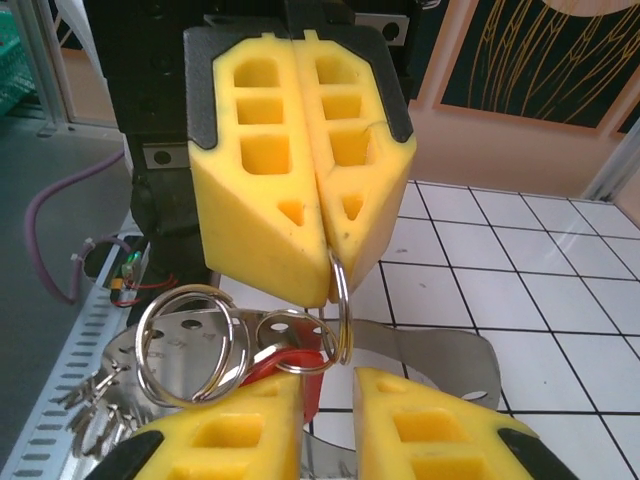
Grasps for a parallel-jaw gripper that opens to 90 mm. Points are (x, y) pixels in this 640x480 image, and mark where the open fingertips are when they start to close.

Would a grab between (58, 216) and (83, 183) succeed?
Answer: No

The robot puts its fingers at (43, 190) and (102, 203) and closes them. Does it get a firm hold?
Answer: Yes

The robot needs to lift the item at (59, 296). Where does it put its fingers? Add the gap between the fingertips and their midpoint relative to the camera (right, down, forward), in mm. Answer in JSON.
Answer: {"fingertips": [[62, 194], [88, 197]], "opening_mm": 23, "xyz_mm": [-226, -44, 362]}

